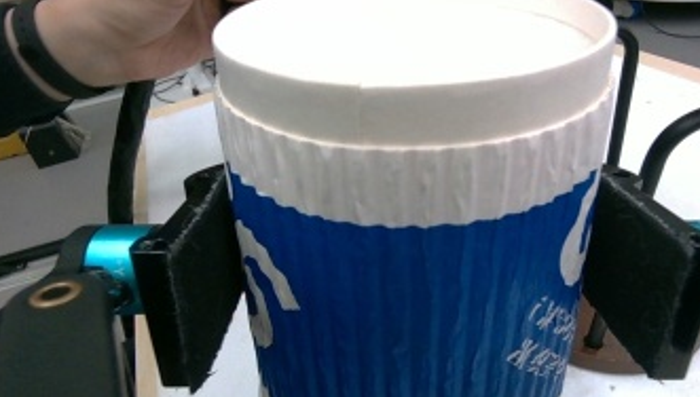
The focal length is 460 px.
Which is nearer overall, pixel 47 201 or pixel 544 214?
pixel 544 214

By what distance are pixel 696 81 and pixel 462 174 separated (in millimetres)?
493

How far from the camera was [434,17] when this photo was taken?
81mm

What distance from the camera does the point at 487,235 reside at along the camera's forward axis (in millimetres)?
64

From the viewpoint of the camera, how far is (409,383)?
0.246 ft

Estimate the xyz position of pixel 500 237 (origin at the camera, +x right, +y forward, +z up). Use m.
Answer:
(0.022, 0.065, -0.006)

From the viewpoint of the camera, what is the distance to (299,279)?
73 millimetres

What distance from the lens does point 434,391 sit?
7.5 cm

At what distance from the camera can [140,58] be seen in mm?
293

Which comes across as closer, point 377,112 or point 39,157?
point 377,112

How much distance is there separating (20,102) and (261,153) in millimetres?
313

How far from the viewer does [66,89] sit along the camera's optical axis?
0.30 m

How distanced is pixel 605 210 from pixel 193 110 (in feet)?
1.69

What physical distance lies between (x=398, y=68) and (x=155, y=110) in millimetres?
558

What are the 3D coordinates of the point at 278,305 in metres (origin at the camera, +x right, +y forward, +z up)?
(-0.012, 0.080, -0.019)

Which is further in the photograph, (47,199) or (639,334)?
(47,199)

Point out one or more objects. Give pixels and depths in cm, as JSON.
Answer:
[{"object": "single blue-and-white ribbed paper cup", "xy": [413, 224], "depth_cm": 6.3}]

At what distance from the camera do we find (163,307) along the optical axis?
0.237 feet
